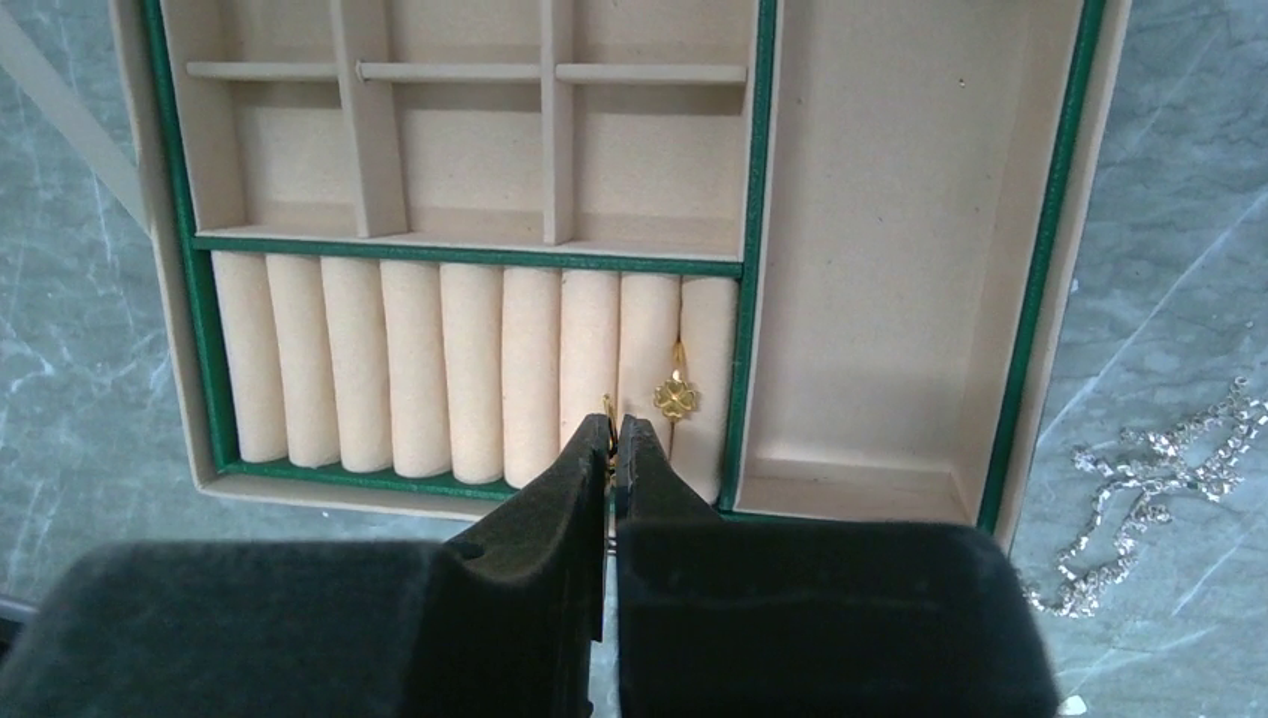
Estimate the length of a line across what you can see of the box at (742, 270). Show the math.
True size ≈ 22.3 cm
Edges: (159, 270), (1071, 270)
Size in pixels = 1071 − 159 = 912 px
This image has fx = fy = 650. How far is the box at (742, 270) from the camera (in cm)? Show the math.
Depth = focal length × true size / size in pixels = 650 × 22.3 / 912 = 15.9 cm
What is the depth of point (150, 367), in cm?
25.1
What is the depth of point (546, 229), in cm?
16.0
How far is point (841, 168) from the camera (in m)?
0.162
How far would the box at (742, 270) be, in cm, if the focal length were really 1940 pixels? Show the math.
Depth = focal length × true size / size in pixels = 1940 × 22.3 / 912 = 47.4 cm
